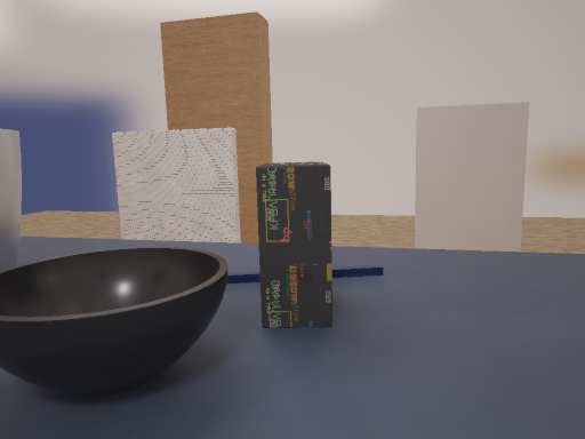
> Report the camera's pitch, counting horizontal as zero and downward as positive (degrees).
9
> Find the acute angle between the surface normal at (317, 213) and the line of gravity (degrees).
90
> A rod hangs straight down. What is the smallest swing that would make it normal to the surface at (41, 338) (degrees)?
79
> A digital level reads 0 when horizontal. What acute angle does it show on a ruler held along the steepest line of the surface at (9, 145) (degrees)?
88
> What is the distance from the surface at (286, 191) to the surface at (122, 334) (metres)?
0.128
